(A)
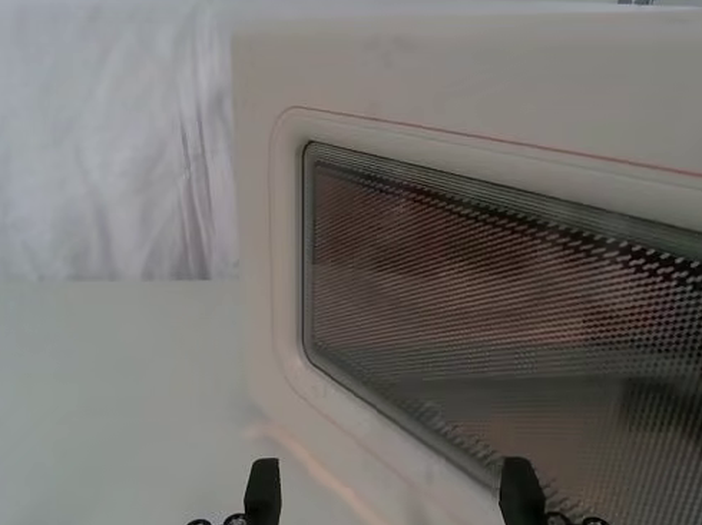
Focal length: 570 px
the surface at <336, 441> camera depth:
32 cm.
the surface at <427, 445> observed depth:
26 cm.
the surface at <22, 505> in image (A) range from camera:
32 cm.
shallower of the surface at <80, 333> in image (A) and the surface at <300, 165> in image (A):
The surface at <300, 165> in image (A).
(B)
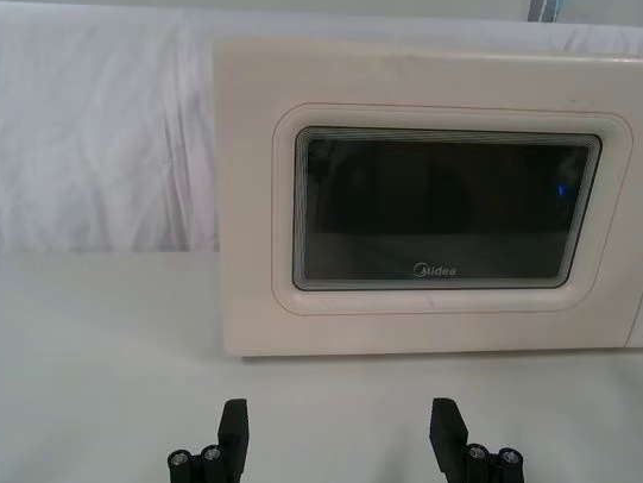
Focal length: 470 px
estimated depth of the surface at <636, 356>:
42 cm.
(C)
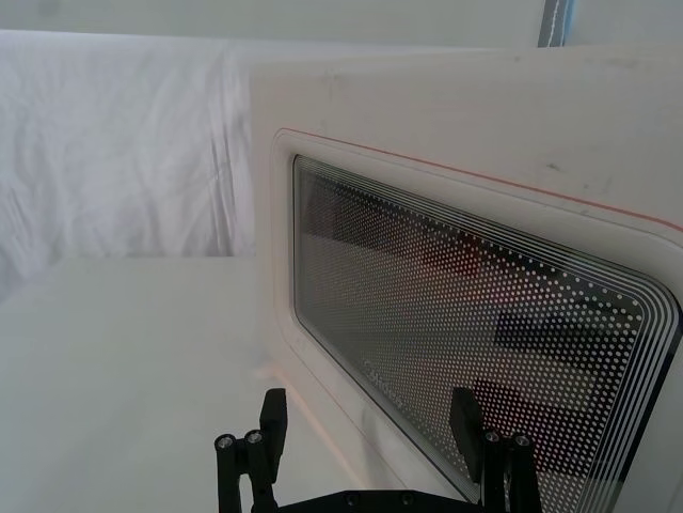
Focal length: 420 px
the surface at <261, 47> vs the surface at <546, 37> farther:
The surface at <546, 37>.
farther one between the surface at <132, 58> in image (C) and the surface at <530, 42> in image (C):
The surface at <530, 42> in image (C).
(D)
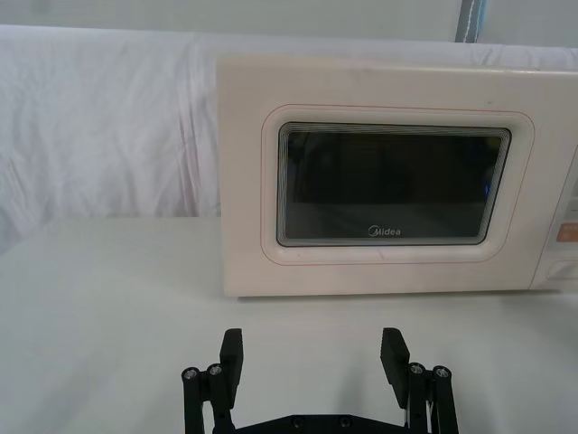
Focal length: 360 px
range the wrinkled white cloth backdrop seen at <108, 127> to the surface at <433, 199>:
56 cm.
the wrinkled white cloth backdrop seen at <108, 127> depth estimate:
63 cm.
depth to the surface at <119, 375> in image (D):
31 cm.
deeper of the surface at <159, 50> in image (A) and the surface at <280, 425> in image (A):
The surface at <159, 50> in image (A).
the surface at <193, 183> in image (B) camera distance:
67 cm.
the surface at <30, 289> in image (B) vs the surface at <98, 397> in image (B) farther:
The surface at <30, 289> in image (B).
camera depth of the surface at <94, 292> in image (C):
51 cm.
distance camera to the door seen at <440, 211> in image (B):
36 cm.
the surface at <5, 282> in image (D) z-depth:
43 cm.
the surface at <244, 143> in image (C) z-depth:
64 cm.
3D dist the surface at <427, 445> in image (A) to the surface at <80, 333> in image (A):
37 cm.
